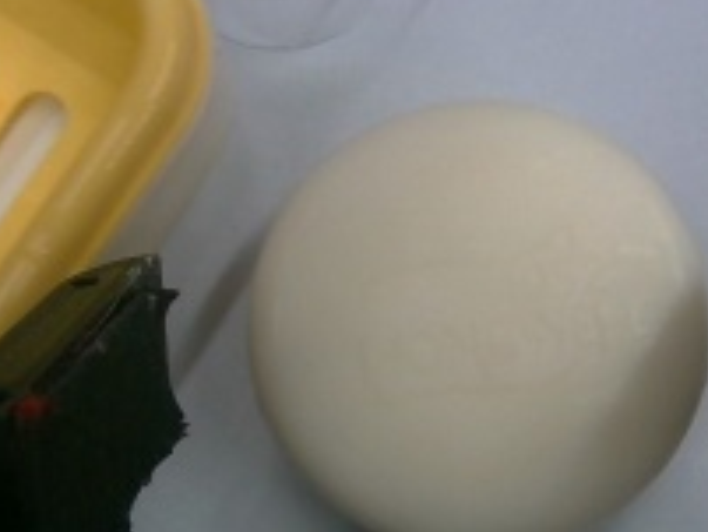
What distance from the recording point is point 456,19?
147 mm

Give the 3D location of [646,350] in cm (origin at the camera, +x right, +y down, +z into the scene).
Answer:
(3.9, 1.1, 10.1)

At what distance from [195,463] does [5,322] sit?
45 millimetres

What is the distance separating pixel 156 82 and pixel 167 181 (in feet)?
0.10

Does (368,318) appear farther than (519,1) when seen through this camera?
No

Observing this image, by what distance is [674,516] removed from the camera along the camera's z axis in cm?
13.2

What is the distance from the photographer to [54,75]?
0.463 ft

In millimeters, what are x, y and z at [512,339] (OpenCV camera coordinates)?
(21, 10, 102)

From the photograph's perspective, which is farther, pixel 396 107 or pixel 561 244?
pixel 396 107

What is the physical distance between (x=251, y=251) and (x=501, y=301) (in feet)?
0.19

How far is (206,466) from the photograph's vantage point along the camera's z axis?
138 millimetres

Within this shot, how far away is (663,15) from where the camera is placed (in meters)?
0.14

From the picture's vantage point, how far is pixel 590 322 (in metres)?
0.10

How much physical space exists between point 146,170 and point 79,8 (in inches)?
1.58

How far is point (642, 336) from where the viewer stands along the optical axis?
10.2 cm

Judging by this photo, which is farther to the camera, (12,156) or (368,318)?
(12,156)

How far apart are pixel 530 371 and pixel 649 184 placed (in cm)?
3.3

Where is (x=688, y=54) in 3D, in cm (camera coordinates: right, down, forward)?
(6.3, -4.0, 14.3)

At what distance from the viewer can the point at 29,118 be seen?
0.14 m

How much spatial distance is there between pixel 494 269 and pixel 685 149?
60mm

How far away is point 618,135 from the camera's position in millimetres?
142
